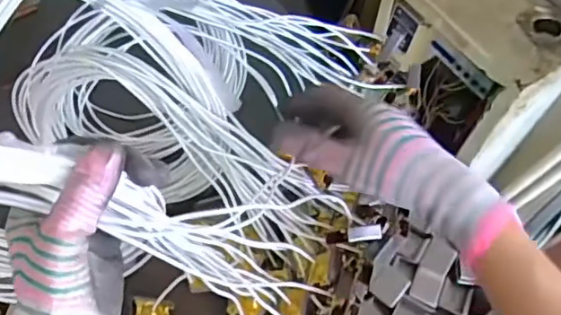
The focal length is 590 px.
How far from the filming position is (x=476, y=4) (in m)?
0.895

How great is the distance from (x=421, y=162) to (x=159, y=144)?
11.66 inches

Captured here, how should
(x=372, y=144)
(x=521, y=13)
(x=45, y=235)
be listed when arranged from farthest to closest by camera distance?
(x=521, y=13) → (x=372, y=144) → (x=45, y=235)

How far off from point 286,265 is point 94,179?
0.773ft

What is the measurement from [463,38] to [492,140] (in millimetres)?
179

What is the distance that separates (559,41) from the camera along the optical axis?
0.867 m

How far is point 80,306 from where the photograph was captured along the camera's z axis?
288 mm

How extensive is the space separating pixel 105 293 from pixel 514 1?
78.6cm

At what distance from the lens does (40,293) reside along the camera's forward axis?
28.0cm

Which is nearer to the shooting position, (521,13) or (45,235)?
(45,235)

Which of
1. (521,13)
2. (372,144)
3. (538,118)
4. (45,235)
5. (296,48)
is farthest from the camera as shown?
(538,118)

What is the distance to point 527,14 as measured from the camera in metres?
0.881

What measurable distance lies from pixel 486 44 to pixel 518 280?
0.592 metres

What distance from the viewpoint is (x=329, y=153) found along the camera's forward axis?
1.295 feet

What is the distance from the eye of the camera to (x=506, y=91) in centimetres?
82.6

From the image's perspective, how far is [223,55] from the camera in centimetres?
61.5

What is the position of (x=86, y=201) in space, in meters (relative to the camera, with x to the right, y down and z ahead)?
(-0.096, 0.022, 0.285)

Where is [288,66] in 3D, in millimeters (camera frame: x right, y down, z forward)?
(8, -95, 618)

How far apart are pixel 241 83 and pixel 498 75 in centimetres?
40.7

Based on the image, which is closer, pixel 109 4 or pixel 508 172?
pixel 109 4

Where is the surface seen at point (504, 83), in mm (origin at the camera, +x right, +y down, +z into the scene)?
(301, -101, 826)

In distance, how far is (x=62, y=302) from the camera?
0.281 meters

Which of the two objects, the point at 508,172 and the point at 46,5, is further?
the point at 508,172
